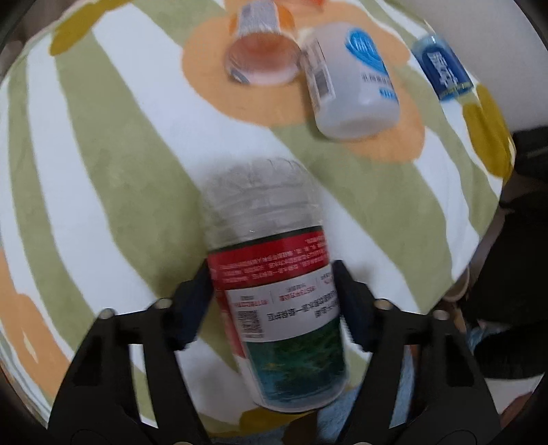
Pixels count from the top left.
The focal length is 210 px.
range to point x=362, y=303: 3.0 inches.
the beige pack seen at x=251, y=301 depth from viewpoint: Can't see any beige pack.
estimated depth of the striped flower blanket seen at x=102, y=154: 4.7 inches.
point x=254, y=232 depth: 3.4 inches.
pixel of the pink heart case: Not in view.
